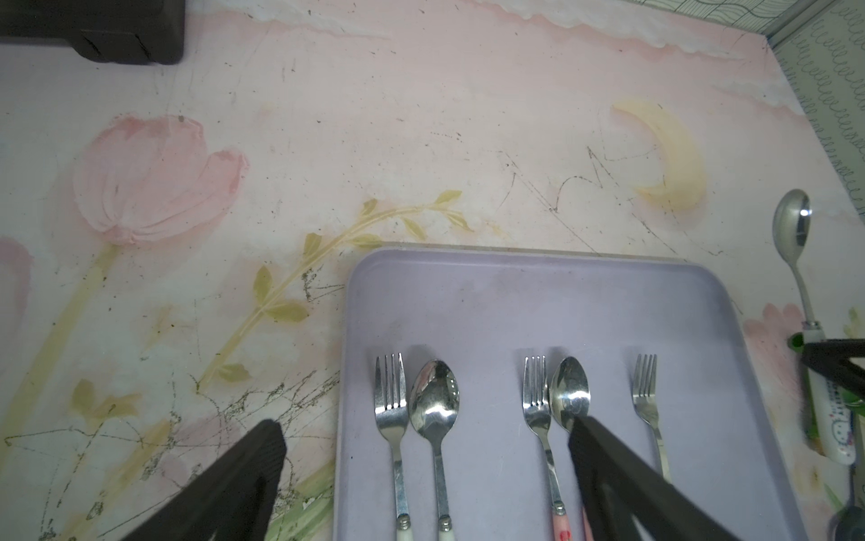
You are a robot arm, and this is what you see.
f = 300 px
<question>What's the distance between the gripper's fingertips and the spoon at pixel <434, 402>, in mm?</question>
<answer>Roughly 122 mm</answer>
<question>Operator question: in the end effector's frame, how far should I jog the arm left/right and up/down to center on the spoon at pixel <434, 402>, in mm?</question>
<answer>Right by 4 mm, down by 88 mm</answer>
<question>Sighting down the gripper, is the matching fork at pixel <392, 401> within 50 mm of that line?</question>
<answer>No</answer>
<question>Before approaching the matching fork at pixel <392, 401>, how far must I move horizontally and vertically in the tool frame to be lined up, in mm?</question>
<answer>Left by 26 mm, down by 93 mm</answer>
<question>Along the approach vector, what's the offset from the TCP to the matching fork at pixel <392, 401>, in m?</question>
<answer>Roughly 0.092 m</answer>
